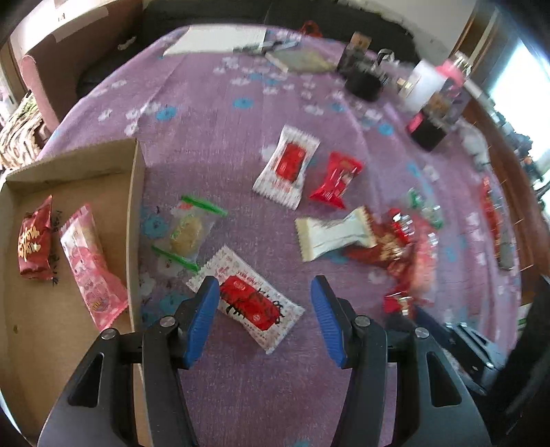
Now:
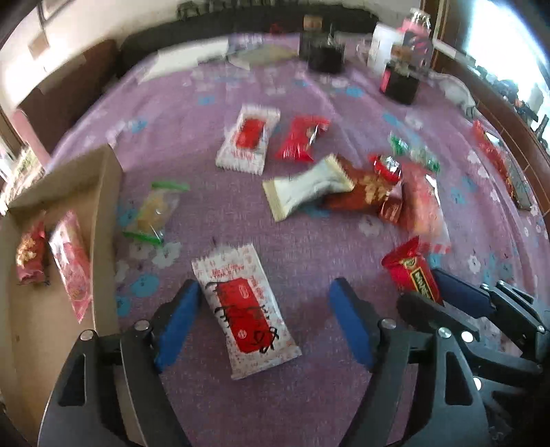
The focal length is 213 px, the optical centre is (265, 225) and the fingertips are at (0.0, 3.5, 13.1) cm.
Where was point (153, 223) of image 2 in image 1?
[188, 247]
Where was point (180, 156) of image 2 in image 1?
[213, 165]
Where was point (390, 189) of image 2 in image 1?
[401, 250]
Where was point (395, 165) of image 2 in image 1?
[409, 226]
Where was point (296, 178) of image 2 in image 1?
[329, 226]
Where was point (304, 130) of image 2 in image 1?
[340, 172]
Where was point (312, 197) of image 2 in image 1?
[339, 248]
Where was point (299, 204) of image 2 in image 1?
[327, 251]
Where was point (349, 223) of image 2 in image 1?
[361, 272]
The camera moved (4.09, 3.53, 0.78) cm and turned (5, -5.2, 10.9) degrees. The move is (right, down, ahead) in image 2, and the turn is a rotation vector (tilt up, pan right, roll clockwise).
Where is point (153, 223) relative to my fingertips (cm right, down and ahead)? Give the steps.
Match in image 1: (188, 247)
Lens distortion: too large to triangulate
Estimated depth ≈ 12.8 cm
Right of the camera ≈ -7.5 cm
Down from the camera ≈ -0.1 cm
Offset = (right, down, depth) − fingertips = (-7.5, -0.1, 12.8) − (0.0, 3.5, 13.1) = (-7.5, -3.6, -0.3) cm
If I closed now, would that point be between the fingertips? no
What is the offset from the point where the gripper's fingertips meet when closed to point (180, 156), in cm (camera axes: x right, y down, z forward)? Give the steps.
Match in image 1: (213, 165)
Lens distortion: too large to triangulate
Estimated depth ≈ 17.4 cm
Right of the camera ≈ -7.6 cm
Down from the camera ≈ -6.3 cm
Offset = (right, down, depth) − fingertips = (-7.6, -6.3, 17.4) − (0.0, 3.5, 13.1) = (-7.6, -9.8, 4.3) cm
If I closed now, would that point be between the fingertips? no
